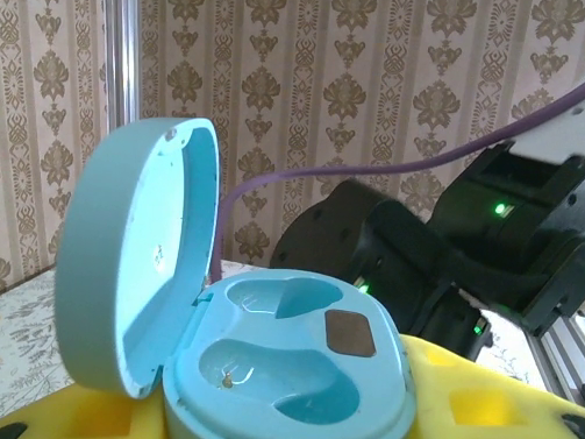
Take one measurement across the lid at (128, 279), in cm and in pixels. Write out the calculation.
Physical size ≈ 3.8 cm
Endpoints: (105, 390), (163, 118)
Apparent size = √((163 - 105)² + (390 - 118)²) = 278 px
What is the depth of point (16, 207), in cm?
65.3
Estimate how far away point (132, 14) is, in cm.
77.4
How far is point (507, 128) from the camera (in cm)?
26.9
